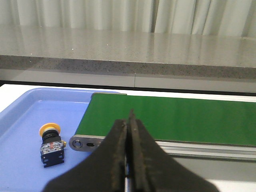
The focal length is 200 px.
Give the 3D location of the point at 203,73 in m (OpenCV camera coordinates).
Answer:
(0.228, -0.040, 0.596)

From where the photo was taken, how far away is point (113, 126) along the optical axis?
0.358 feet

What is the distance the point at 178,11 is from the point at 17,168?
978 millimetres

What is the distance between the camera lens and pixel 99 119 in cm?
35.0

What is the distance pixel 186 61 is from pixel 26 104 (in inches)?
18.15

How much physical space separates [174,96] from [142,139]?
0.512 metres

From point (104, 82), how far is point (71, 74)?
0.339ft

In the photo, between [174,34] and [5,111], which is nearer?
[5,111]

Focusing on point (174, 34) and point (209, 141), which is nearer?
point (209, 141)

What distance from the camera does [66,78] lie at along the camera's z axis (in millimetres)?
616

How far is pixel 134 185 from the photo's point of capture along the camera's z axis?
0.244ft

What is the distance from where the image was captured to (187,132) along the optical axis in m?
0.324

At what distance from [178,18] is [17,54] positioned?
78.4 centimetres

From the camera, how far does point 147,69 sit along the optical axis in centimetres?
59.2

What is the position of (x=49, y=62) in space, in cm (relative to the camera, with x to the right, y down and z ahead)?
(-23.4, -7.4, 58.6)

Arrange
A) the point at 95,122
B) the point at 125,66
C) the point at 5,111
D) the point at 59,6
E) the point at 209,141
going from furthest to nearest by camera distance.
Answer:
the point at 59,6 → the point at 125,66 → the point at 5,111 → the point at 95,122 → the point at 209,141

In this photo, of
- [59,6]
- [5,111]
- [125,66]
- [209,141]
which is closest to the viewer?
[209,141]

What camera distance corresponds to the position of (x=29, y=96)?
0.492 meters

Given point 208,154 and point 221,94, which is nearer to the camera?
point 208,154

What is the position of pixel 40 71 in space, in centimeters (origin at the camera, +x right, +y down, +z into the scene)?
(-26.9, -4.9, 60.3)

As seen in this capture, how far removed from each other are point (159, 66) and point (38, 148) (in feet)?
1.259

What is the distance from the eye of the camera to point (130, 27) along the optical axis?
1048 millimetres

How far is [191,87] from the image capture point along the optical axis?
62.2 centimetres
